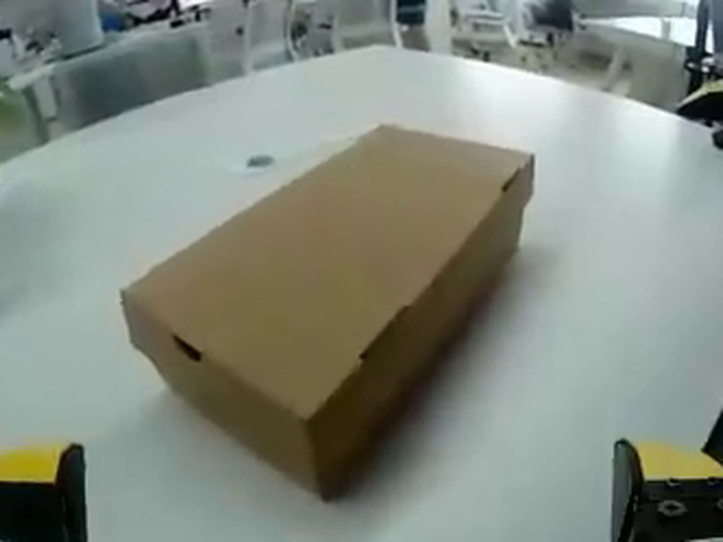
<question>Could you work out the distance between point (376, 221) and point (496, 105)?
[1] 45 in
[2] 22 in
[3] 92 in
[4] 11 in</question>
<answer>2</answer>
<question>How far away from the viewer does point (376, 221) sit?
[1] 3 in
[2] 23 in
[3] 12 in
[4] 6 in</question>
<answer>3</answer>
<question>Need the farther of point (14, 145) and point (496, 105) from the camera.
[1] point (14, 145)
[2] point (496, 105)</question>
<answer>1</answer>
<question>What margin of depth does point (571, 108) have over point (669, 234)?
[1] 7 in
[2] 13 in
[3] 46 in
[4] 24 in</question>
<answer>2</answer>
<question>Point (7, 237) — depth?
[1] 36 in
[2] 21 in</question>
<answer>2</answer>
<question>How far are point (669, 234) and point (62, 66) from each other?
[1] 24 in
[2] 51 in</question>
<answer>2</answer>
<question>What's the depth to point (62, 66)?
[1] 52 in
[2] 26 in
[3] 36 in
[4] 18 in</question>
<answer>3</answer>
